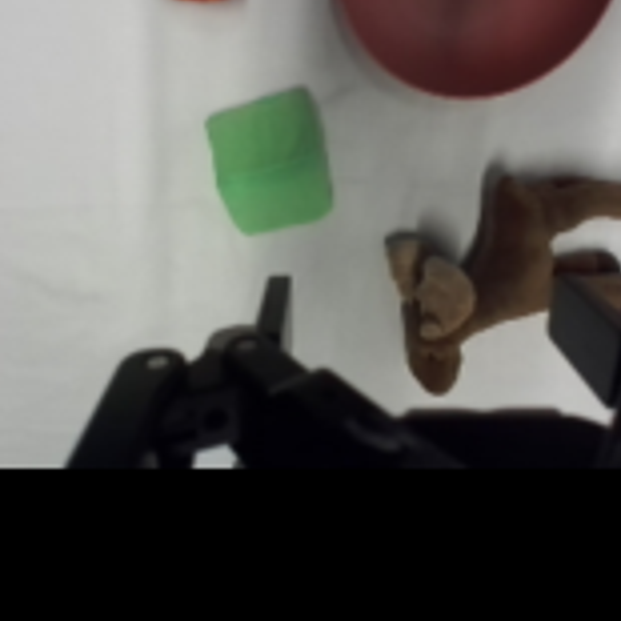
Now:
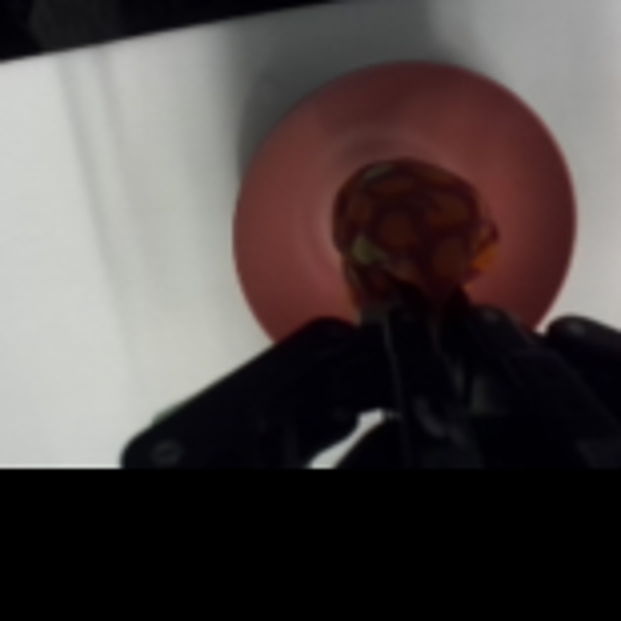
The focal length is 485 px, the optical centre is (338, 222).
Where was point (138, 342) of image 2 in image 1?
[213, 40]
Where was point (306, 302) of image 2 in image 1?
[372, 17]
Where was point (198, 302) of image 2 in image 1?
[273, 14]
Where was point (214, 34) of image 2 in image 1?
out of view
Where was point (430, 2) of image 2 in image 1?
out of view
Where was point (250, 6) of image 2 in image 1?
out of view
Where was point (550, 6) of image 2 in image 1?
out of view
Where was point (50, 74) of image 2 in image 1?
out of view
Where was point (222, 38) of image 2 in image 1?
out of view
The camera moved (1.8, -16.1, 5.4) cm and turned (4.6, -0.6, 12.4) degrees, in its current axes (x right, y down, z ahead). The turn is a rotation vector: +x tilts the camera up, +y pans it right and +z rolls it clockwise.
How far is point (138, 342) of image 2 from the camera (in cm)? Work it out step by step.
Same point in image 1: (213, 40)
Lens distortion: small
With the camera's turn undone = (213, 40) rotated by (-4.6, 0.6, -12.4) degrees = (190, 113)
Disparity in y = 113 - 342 = -229 px
Pixels from centre = 113 - 222 = -109 px
Depth = (focal length * move down - pixels from centre * move ahead) / disparity = (485 * (-16.1) - (-109) * 5.4) / (-229) = (-7808.5 - (-588.6)) / (-229) = -7219.9 / (-229) = 31.5 cm
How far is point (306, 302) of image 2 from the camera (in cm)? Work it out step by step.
Same point in image 1: (372, 17)
Lens distortion: small
With the camera's turn undone = (372, 17) rotated by (-4.6, 0.6, -12.4) degrees = (337, 58)
Disparity in y = 58 - 302 = -244 px
Pixels from centre = 58 - 222 = -164 px
Depth = (focal length * move down - pixels from centre * move ahead) / disparity = (485 * (-16.1) - (-164) * 5.4) / (-244) = (-7808.5 - (-885.6)) / (-244) = -6922.9 / (-244) = 28.4 cm
